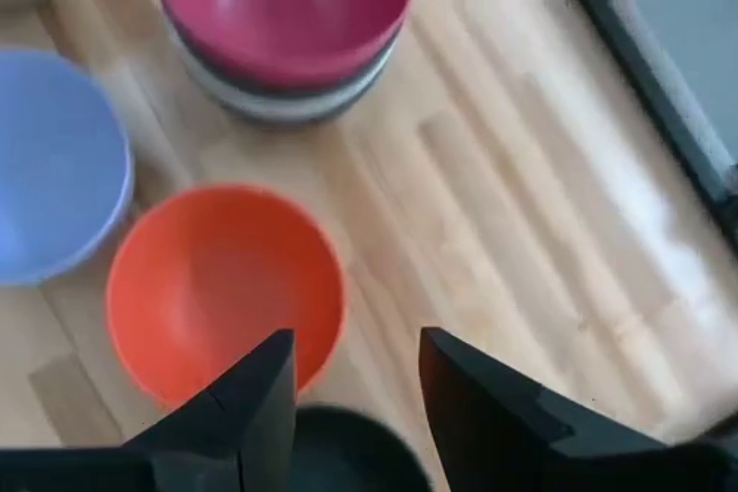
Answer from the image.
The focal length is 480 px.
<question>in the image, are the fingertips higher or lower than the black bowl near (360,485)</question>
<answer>higher</answer>
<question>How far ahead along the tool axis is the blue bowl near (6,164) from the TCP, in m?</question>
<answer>0.238 m</answer>
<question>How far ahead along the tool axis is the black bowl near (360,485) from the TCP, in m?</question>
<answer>0.174 m</answer>
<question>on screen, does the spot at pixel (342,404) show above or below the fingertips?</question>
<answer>below</answer>
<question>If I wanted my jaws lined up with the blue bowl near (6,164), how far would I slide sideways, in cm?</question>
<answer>left: 22.8 cm</answer>
